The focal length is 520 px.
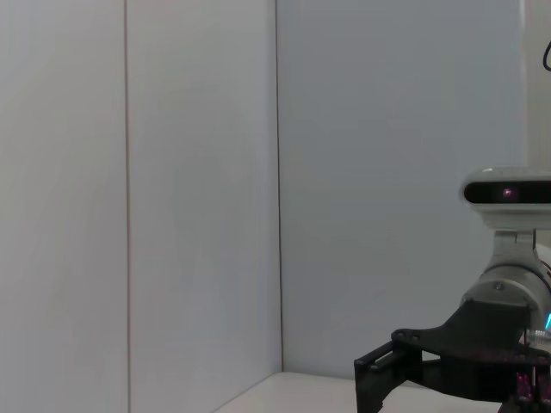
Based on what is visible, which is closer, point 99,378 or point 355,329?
point 99,378

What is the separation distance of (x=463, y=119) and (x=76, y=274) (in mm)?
586

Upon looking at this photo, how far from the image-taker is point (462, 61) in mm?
790

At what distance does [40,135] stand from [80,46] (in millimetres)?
114

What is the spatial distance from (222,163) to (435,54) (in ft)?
1.20

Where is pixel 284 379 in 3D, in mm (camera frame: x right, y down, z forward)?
(24, 285, 876)

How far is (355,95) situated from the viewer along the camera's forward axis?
0.87 meters

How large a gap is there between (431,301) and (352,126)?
31.0cm

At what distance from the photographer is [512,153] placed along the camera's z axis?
0.76 metres

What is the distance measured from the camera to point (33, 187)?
494 mm

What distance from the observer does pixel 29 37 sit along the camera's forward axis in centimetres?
50.0

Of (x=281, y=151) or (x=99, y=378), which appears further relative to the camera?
(x=281, y=151)

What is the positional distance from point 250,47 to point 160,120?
0.28 metres

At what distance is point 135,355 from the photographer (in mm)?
595

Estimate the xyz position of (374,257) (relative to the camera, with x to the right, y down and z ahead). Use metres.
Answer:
(0.172, 0.080, 0.861)

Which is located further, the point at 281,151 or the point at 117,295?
the point at 281,151

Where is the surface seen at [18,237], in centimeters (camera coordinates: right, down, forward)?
(-22.5, 2.6, 47.4)

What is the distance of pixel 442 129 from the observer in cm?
80.6

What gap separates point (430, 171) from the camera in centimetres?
81.6

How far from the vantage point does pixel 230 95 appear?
810mm

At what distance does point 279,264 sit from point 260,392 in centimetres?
22.2
